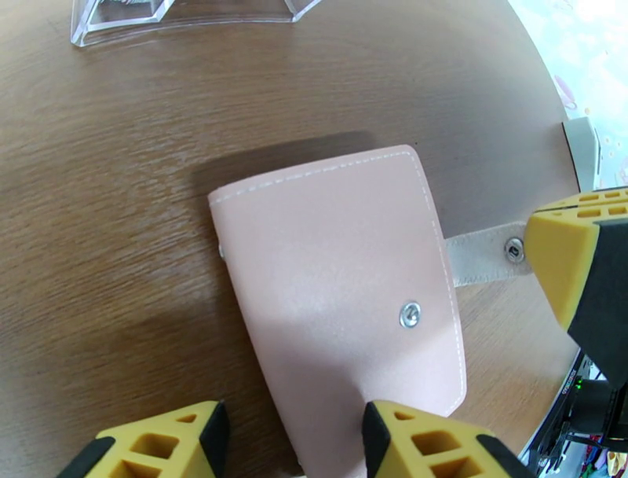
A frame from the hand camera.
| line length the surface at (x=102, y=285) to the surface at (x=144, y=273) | 0.5 inches. |
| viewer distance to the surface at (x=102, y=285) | 3.1 inches. |
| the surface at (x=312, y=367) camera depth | 3.4 inches. |
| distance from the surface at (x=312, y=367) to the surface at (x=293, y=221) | 1.6 inches. |
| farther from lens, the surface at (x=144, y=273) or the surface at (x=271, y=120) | The surface at (x=271, y=120). |
